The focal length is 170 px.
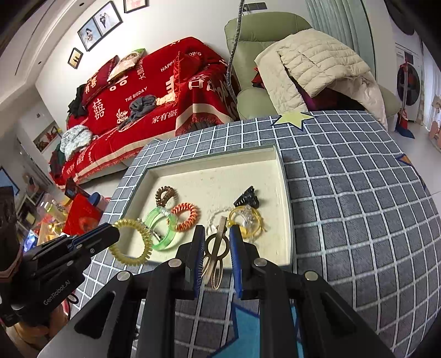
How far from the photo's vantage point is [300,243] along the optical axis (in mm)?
192

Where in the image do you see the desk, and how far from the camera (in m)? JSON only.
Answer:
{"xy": [358, 193], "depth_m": 0.198}

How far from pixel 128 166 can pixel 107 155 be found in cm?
23.8

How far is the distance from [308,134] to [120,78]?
1.90m

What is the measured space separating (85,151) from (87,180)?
365 millimetres

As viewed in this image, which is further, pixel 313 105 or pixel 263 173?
pixel 313 105

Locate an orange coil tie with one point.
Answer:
(185, 216)

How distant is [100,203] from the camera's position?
57.6 cm

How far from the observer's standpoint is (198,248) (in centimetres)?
9.1

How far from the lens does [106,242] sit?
0.14 metres

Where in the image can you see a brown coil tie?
(166, 195)

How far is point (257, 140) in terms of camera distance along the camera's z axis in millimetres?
362

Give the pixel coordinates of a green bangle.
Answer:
(163, 228)

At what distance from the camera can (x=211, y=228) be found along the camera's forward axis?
0.819 feet

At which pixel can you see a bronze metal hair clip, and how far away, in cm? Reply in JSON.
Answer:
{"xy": [216, 249], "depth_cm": 11.9}

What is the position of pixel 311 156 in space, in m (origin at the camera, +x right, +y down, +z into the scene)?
(0.181, -0.060, 0.281)

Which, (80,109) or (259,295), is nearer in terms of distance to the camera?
(259,295)

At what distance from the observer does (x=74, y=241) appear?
122 millimetres

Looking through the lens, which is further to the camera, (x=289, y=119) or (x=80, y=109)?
(x=80, y=109)

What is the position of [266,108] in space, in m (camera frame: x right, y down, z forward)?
(0.198, -0.314, 0.591)

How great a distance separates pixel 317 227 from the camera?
7.71 inches

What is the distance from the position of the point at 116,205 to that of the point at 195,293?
394 millimetres
